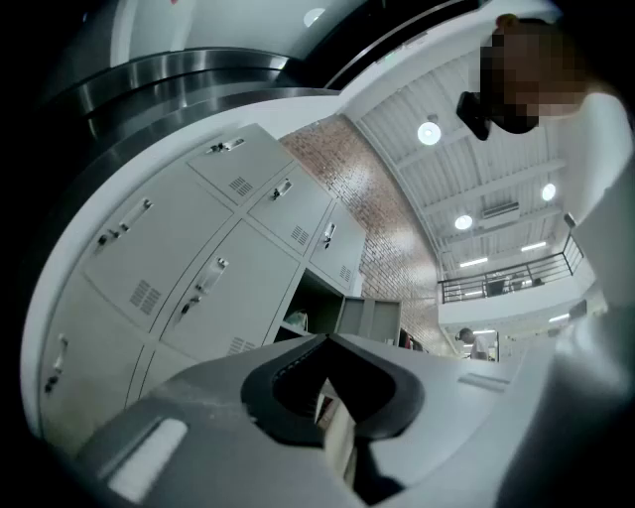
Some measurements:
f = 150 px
How much distance separates the camera from the point at (275, 197), in centimetres? Answer: 54.8 cm
Is the point at (348, 135) farther from the camera than the point at (197, 240)? Yes or no? Answer: Yes
Who is nearer to the camera, the point at (197, 254) or the point at (238, 156)? Answer: The point at (197, 254)
What is the range offset of the point at (418, 189) behind the point at (334, 190), in centimetres? Answer: 204.5 cm
